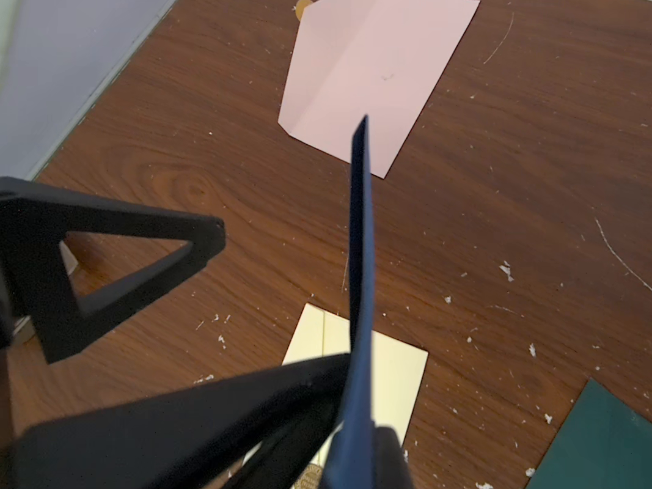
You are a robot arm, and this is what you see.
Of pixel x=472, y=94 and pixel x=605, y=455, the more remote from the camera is pixel x=472, y=94.
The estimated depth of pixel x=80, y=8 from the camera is 49.9 cm.
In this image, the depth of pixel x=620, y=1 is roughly 42.4 cm.
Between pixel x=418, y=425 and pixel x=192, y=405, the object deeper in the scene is pixel x=418, y=425.
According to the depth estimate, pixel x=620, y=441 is 30.0 cm from the camera.
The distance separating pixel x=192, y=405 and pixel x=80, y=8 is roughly 57.7 cm.
